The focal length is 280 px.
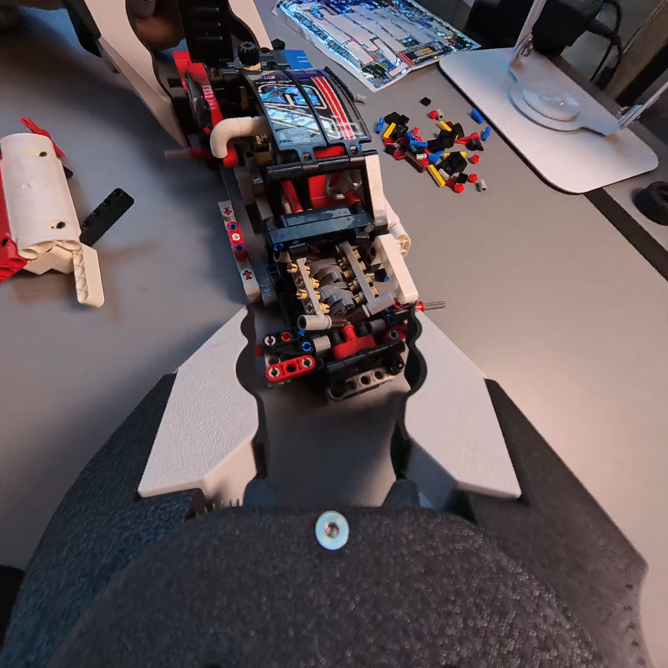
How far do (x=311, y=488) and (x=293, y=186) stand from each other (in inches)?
6.18

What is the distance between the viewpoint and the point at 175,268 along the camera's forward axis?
175mm

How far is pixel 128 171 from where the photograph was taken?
19.8 centimetres

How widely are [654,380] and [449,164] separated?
223 mm

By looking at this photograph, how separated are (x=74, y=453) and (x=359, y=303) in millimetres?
153

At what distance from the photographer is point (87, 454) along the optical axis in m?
0.131

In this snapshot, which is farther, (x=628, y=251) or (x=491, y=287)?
(x=628, y=251)

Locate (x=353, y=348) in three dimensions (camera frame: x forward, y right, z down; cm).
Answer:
(13.8, 1.0, 0.7)

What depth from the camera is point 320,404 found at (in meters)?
0.154

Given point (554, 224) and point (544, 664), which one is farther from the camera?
point (554, 224)

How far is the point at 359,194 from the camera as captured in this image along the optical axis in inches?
6.14

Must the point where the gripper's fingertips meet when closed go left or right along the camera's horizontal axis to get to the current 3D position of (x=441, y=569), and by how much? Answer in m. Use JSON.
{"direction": "right", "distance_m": 0.017}

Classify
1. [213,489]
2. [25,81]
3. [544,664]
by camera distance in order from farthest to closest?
[25,81]
[213,489]
[544,664]

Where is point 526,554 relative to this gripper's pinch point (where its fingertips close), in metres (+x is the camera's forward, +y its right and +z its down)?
(-0.103, 0.034, 0.054)

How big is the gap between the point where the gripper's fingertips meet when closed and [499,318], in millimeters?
121

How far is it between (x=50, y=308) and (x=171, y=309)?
0.203 feet

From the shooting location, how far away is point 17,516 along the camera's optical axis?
0.390 ft

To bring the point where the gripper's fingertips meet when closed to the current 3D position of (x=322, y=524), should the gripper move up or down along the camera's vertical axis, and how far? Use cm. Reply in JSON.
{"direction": "down", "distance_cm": 4.9}

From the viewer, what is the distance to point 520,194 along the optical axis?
24.9 cm

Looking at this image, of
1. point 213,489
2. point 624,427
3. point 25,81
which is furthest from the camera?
point 25,81

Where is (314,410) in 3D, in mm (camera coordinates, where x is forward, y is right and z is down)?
(153, -11, 42)

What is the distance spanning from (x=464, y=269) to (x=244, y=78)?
0.180 meters

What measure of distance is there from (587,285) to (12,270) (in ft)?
1.218

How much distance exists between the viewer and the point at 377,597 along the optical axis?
0.042 metres

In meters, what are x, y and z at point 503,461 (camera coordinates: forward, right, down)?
(0.065, 0.039, 0.030)

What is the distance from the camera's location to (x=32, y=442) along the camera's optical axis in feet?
0.425

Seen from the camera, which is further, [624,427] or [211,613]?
[624,427]
